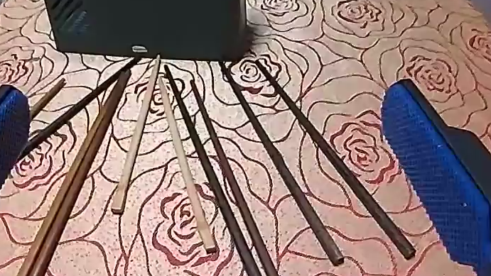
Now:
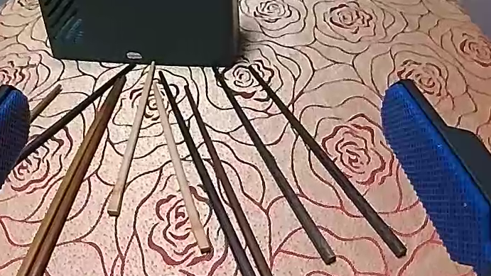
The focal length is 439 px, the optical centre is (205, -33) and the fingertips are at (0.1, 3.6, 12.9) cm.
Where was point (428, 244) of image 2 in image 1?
[436, 245]
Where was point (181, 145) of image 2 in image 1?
[187, 141]
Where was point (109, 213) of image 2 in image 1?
[112, 210]
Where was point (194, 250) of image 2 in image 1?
[199, 250]
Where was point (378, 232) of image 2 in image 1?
[387, 233]
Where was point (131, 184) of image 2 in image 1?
[135, 181]
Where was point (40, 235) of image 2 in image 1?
[42, 233]
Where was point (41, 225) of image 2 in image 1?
[43, 222]
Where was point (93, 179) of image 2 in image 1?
[96, 176]
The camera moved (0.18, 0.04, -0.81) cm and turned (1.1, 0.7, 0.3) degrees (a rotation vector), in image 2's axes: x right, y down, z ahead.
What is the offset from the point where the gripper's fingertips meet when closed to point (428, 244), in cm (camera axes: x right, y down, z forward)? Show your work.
Same point in image 1: (436, 245)
Lens distortion: too large to triangulate
Depth ≈ 21.4 cm
Right of the camera ≈ 14.4 cm
Down from the camera ≈ 17.9 cm
Offset = (right, down, depth) - fingertips = (14.4, 17.9, 21.4) - (0.1, 3.6, 12.9) = (14.3, 14.3, 8.5) cm
Between the fingers? no
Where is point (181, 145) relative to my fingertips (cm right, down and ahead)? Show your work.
Same point in image 1: (187, 141)
Lens distortion: too large to triangulate
Depth ≈ 33.7 cm
Right of the camera ≈ -2.0 cm
Down from the camera ≈ 14.5 cm
Offset = (right, down, depth) - fingertips = (-2.0, 14.5, 33.7) - (0.1, 3.6, 12.9) = (-2.1, 10.9, 20.8) cm
Between the fingers? no
